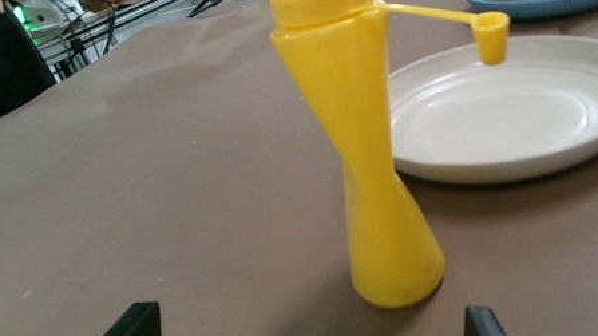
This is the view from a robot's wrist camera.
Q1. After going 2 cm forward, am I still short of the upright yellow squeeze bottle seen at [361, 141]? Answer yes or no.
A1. Yes.

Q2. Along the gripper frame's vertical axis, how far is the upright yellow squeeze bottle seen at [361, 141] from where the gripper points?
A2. That's 5.0 cm up, gripper frame.

